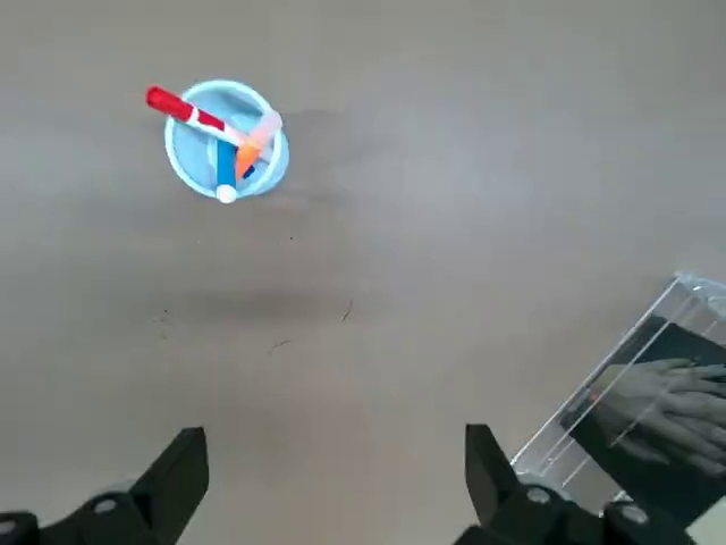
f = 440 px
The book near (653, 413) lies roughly 40.3 cm from the fingertips.
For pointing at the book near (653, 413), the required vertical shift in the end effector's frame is down.
